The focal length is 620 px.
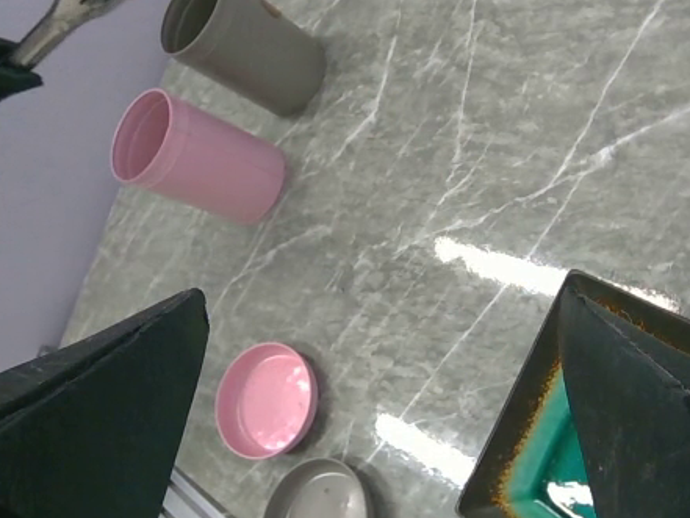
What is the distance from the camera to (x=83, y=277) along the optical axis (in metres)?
1.011

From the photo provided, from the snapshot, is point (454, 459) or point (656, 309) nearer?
point (656, 309)

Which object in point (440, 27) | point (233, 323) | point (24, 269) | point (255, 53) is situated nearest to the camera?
point (440, 27)

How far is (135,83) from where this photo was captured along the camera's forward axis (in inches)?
38.79

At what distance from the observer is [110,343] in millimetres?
111

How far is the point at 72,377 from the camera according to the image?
3.79 inches

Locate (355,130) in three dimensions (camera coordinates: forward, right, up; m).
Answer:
(0.668, 0.012, 0.140)

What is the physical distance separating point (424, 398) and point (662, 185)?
0.261m

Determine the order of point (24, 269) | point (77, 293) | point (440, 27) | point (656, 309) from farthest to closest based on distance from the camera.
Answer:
point (77, 293), point (24, 269), point (440, 27), point (656, 309)

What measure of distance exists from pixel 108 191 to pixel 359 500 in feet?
2.205

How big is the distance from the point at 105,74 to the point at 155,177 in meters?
0.416

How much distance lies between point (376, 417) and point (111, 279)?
528mm

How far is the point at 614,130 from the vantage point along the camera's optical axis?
0.474 m

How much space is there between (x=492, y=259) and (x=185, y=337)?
41.6 centimetres

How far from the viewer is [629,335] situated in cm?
10.6

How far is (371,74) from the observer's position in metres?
0.674

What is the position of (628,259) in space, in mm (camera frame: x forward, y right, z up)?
(445, 213, 0)

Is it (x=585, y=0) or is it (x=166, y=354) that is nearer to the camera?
(x=166, y=354)

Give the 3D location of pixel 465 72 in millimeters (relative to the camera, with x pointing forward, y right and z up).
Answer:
(588, 118, 183)

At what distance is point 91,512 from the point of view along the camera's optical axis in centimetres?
10.1

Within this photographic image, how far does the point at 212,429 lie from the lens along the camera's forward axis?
2.308 feet

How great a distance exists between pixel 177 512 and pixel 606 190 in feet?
1.852

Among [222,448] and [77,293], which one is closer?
[222,448]
